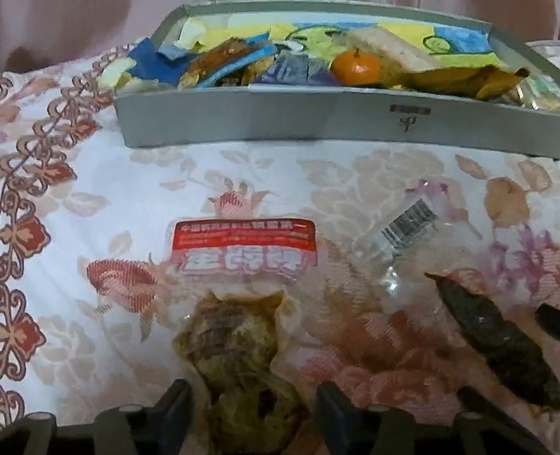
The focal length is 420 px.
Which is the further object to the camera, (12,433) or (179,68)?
(179,68)

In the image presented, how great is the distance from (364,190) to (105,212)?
13.2cm

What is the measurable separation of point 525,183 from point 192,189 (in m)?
0.197

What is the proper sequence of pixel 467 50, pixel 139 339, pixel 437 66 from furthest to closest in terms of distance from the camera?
1. pixel 467 50
2. pixel 437 66
3. pixel 139 339

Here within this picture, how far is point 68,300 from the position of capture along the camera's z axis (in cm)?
17.3

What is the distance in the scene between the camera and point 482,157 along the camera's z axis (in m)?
0.237

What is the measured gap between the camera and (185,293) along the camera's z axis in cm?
18.4

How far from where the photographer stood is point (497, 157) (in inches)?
9.37

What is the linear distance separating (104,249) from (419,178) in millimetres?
168

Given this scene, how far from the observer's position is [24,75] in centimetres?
37.4

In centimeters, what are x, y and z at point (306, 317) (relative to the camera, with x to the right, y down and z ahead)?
(1.2, 4.0, 18.6)

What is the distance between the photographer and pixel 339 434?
0.330ft

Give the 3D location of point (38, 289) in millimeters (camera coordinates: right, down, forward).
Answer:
(-113, 26, 172)

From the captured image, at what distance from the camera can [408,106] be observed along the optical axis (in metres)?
0.222

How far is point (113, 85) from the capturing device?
0.710 feet

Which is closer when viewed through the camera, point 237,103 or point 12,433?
point 12,433

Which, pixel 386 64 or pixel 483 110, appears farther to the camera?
pixel 386 64

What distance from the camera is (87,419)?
0.471 ft

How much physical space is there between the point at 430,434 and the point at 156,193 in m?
0.170

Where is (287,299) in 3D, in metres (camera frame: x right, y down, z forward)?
(0.003, 0.032, 0.187)

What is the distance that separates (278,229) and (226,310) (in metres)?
0.062

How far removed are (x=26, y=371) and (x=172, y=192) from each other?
0.112 m

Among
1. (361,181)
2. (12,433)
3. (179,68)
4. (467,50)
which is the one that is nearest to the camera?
(12,433)
